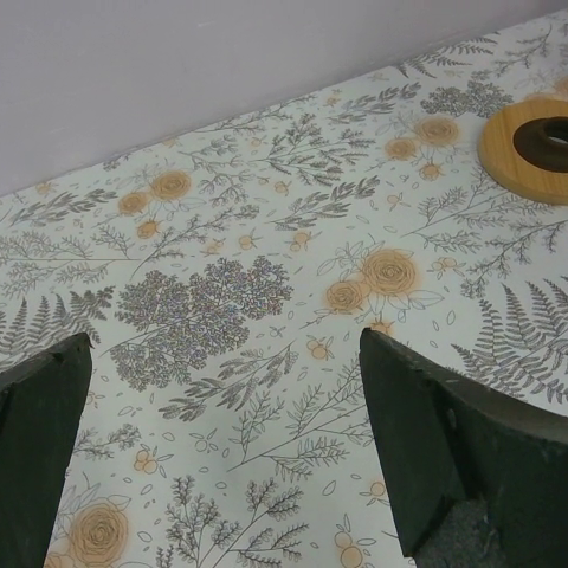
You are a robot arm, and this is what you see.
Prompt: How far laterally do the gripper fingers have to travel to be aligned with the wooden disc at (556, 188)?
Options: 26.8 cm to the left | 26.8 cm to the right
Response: 26.8 cm to the right

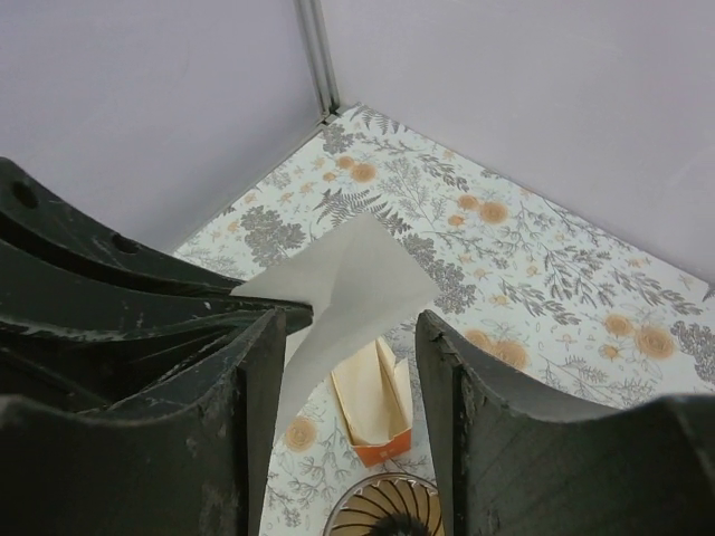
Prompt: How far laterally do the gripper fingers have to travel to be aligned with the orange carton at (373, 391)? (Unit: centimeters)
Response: 2.0 cm to the right

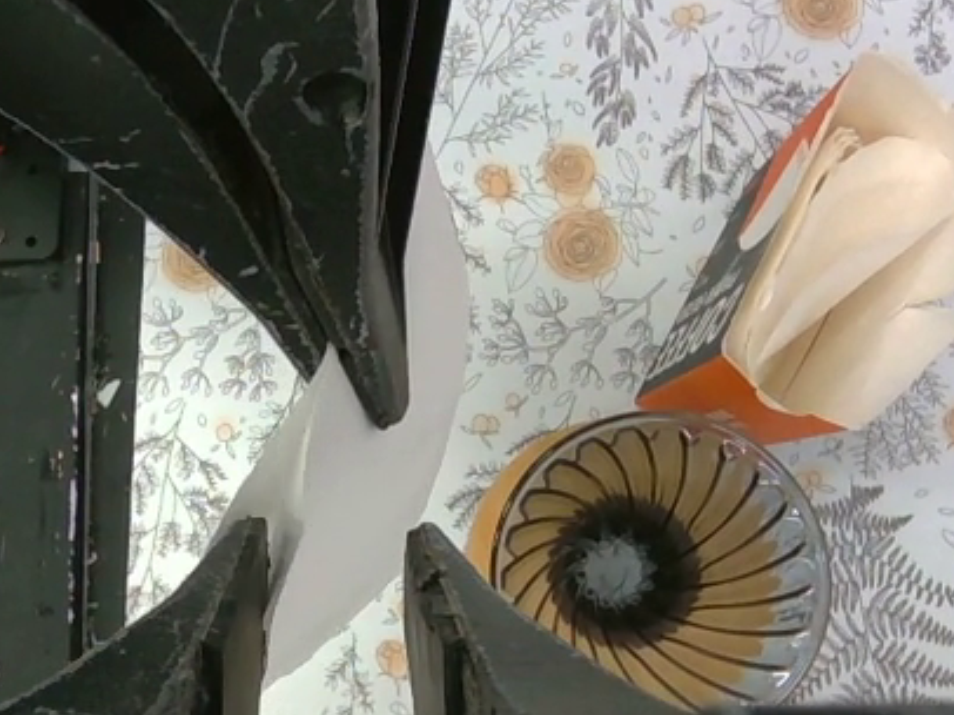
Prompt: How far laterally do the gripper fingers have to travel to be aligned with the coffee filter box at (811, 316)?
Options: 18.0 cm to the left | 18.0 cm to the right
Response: 18.0 cm to the right

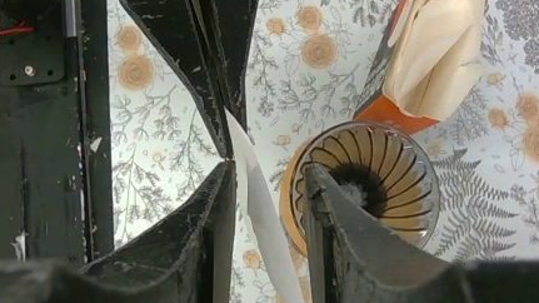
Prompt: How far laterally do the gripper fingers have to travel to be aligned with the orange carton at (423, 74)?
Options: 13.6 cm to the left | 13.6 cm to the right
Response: 13.6 cm to the right

